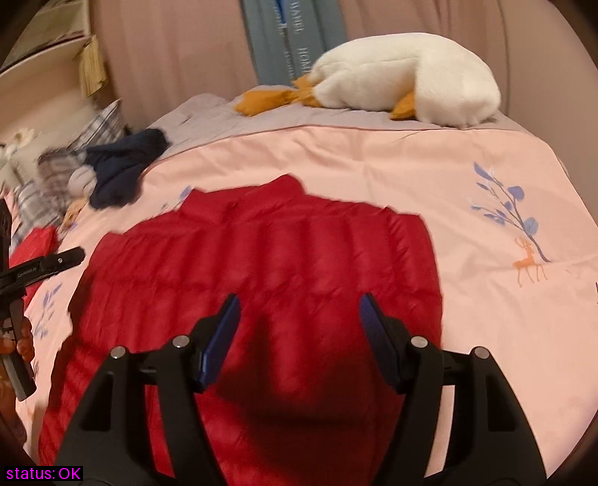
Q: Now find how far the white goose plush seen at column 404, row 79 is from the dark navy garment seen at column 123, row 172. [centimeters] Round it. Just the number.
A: 70
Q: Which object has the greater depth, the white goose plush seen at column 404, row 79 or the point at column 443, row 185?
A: white goose plush seen at column 404, row 79
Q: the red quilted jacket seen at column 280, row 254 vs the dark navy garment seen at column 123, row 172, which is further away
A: dark navy garment
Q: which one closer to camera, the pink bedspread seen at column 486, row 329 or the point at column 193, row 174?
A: pink bedspread seen at column 486, row 329
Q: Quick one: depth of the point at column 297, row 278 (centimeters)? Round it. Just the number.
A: 16
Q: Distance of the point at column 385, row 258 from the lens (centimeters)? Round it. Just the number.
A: 16
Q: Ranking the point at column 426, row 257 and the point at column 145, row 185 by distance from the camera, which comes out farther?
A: point at column 145, row 185
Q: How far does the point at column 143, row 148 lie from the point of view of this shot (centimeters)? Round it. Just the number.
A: 46
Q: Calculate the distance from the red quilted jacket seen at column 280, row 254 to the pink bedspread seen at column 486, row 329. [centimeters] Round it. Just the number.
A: 19
